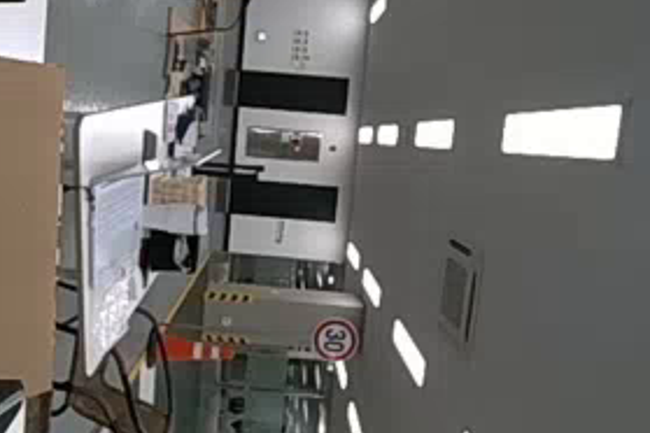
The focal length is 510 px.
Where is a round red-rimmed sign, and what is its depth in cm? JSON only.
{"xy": [336, 336], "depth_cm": 500.1}
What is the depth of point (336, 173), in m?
10.249
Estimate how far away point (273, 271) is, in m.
10.684
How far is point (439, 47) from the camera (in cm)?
553.1
